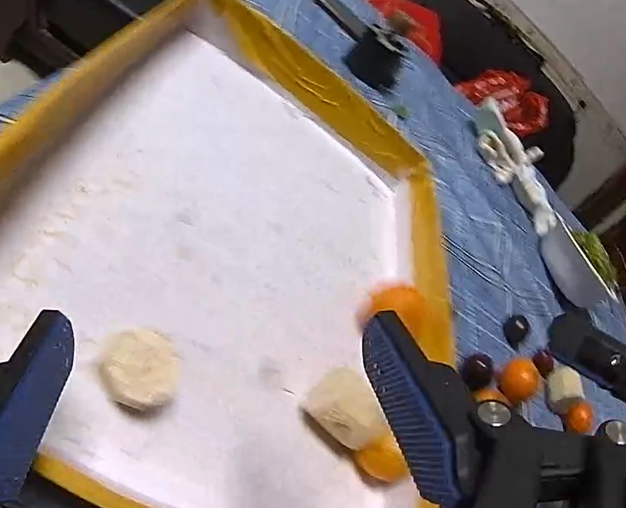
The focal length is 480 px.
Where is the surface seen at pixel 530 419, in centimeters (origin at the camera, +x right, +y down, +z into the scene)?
(18.9, 14.3, 35.8)

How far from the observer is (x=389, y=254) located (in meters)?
0.337

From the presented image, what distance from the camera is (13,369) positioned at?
7.8cm

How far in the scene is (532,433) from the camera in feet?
0.254

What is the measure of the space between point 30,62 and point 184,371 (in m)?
1.361

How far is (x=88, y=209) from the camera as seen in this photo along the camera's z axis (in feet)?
0.601

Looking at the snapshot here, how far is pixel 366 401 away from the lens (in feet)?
0.675

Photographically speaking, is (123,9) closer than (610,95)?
Yes

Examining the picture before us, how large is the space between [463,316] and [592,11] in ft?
5.947

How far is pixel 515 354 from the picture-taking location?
40.0 centimetres

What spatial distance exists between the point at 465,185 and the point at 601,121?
1754 mm

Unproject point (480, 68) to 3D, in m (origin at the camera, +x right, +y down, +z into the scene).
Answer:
(0.596, -0.602, 1.468)

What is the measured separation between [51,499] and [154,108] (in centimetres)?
20.6

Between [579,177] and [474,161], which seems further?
[579,177]

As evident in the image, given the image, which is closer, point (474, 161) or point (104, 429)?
point (104, 429)

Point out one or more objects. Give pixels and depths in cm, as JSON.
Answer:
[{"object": "pale chunk", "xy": [345, 408], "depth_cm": 20.0}, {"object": "pale round slice", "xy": [138, 369], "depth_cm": 14.9}]

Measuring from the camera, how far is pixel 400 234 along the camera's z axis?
35.1 centimetres

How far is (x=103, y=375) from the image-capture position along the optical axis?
0.150 meters
